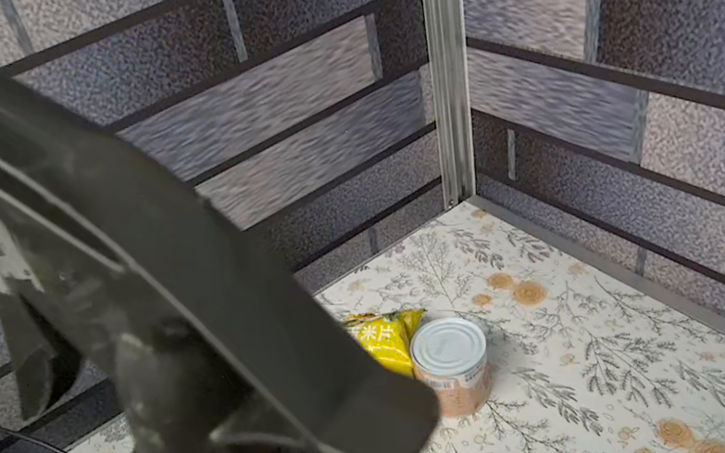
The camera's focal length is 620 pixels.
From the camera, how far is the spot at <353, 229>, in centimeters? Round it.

90 centimeters

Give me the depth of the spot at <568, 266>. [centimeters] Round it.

77 centimeters

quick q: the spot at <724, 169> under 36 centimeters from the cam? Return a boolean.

False

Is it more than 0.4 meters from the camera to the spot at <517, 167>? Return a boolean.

True

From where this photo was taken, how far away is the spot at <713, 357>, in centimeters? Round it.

63 centimeters

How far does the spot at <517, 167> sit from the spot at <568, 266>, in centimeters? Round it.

16 centimeters

